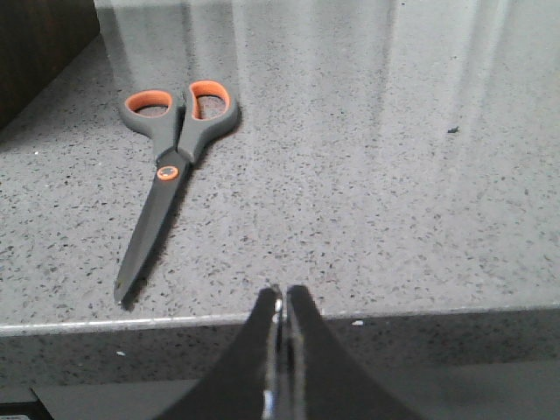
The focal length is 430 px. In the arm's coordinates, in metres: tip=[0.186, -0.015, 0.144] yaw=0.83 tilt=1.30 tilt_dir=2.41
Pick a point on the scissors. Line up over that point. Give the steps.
Scissors: at (171, 167)
Going straight down, the gripper lands at: (291, 391)
Gap right in the image ~ -0.059 m
Gap up in the image ~ 0.121 m
Image right, in the arm's axes = (cos(yaw), sin(yaw)) = (cos(0.83), sin(0.83)) = (0.675, 0.738)
Image up, in the arm's axes = (-sin(yaw), cos(yaw)) = (-0.738, 0.675)
Move = gap right * image right + gap up * image up = -0.059 * (0.675, 0.738) + 0.121 * (-0.738, 0.675) = (-0.129, 0.038) m
New position = tip + move = (0.186, -0.015) + (-0.129, 0.038) = (0.057, 0.023) m
Distance to move = sqrt((-0.129)**2 + 0.038**2) = 0.134 m
Already lined up (within 0.02 m)? 0.134 >= 0.02, so no
